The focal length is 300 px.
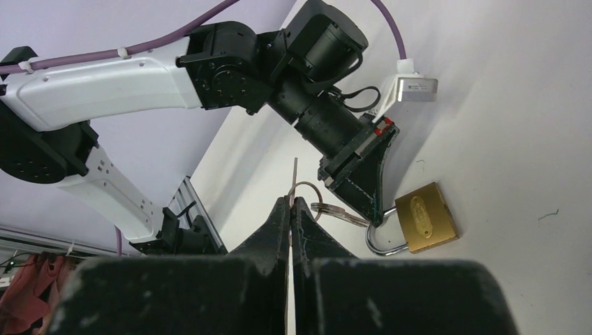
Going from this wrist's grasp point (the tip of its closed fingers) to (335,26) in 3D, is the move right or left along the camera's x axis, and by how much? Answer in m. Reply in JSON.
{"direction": "right", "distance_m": 0.038}

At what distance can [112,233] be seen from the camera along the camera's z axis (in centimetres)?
84.2

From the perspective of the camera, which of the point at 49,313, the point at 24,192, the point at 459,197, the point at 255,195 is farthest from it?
the point at 49,313

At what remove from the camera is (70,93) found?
0.289m

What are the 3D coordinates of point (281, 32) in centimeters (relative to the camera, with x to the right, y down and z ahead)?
(-1.3, -13.8, 30.4)

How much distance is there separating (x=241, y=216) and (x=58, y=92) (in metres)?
0.375

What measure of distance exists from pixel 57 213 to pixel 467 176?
90.2 centimetres

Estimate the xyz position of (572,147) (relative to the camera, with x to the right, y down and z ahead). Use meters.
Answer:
(0.246, -0.019, 0.264)

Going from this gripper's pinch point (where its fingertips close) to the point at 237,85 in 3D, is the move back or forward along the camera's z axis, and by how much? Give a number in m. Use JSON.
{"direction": "forward", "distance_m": 0.137}

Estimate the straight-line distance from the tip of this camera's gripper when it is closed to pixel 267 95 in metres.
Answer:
0.175

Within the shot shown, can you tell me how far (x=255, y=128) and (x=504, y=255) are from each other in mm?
543

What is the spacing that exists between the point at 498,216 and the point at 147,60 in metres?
0.363

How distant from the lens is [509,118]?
31.1cm

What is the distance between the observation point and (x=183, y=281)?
3.3cm

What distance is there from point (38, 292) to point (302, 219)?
3.120 ft

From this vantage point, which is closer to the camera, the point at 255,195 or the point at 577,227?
the point at 577,227

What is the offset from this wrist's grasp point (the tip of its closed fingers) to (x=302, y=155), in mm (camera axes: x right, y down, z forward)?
(16, -40, 387)

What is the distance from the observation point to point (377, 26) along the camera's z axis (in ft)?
1.736

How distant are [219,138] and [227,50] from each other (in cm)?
57.8

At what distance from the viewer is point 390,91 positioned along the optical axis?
31.3 centimetres

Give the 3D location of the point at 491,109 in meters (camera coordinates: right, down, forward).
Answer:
(0.216, -0.065, 0.328)

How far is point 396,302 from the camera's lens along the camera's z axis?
31 millimetres

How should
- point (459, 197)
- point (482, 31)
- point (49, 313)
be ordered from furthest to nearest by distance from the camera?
1. point (49, 313)
2. point (482, 31)
3. point (459, 197)

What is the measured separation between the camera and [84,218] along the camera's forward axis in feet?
2.598

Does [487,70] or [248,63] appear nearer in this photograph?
[248,63]

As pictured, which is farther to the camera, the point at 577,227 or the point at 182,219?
the point at 182,219

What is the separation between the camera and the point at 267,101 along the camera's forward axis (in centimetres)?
33.1
